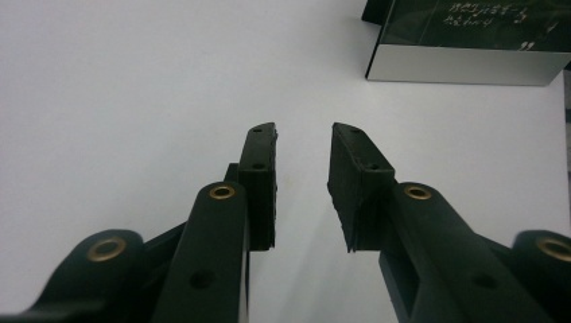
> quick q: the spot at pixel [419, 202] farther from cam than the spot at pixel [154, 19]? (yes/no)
no
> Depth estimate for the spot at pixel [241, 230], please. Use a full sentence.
The camera sees the spot at pixel [241, 230] at a depth of 6.3 cm.
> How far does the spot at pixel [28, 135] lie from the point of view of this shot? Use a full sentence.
Looking through the camera, the spot at pixel [28, 135] is about 17.2 cm away.
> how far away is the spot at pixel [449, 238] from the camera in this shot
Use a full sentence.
The spot at pixel [449, 238] is at a depth of 6.0 cm.
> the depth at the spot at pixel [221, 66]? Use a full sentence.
Measured from the camera, the spot at pixel [221, 66] is 21.8 cm away.
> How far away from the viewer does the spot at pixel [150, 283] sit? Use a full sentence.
The distance from the camera to the spot at pixel [150, 283] comes out to 6.1 cm.
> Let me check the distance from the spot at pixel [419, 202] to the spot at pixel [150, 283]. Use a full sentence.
The real-world distance between the spot at pixel [419, 202] and the spot at pixel [150, 283] is approximately 6.5 cm.
